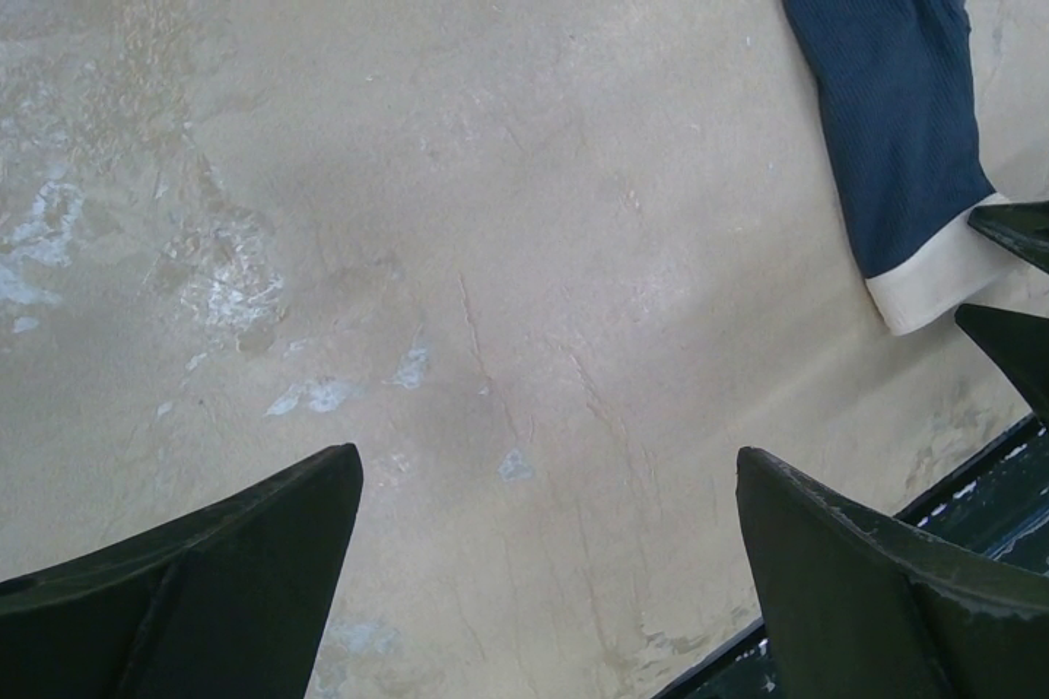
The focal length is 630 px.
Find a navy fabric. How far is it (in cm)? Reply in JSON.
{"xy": [884, 47], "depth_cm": 28.6}
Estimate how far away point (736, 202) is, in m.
0.30
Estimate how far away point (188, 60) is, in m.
0.22
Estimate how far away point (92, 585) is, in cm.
7.0
